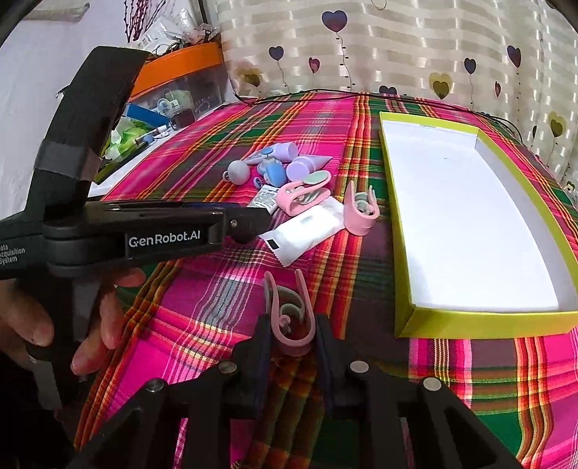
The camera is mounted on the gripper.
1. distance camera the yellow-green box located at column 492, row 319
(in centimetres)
That's 7.9 centimetres.
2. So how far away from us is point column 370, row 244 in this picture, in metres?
Maybe 0.162 metres.
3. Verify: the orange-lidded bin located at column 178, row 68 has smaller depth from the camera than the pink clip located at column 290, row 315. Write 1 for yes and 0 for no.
0
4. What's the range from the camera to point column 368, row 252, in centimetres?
Looks like 15.8 centimetres.
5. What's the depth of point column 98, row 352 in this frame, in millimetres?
I'd estimate 98 millimetres.
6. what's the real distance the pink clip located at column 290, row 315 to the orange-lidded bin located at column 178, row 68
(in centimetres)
About 65.3 centimetres apart.
